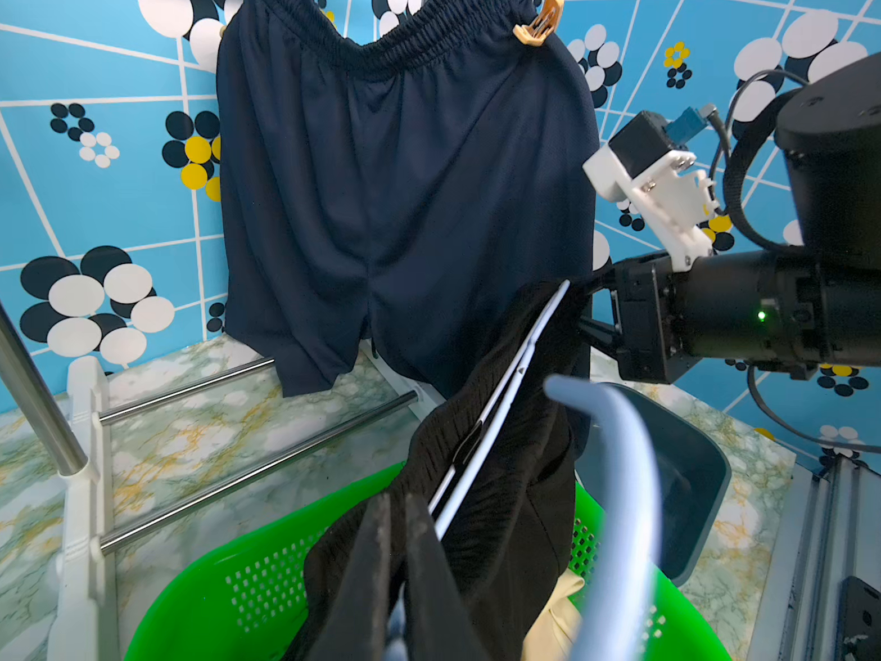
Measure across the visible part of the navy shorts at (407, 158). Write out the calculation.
Actual size ~ 37.6 cm
Opposite edges: (407, 21), (407, 376)
Apparent size = 376 - 21 = 355 px
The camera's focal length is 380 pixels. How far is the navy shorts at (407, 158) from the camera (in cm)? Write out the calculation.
Depth = focal length * actual size / apparent size = 380 * 37.6 / 355 = 40.2 cm
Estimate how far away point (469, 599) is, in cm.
13.6
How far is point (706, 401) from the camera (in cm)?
65.6
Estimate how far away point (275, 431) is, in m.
0.507
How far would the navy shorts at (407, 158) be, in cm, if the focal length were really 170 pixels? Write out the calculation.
Depth = focal length * actual size / apparent size = 170 * 37.6 / 355 = 18.0 cm
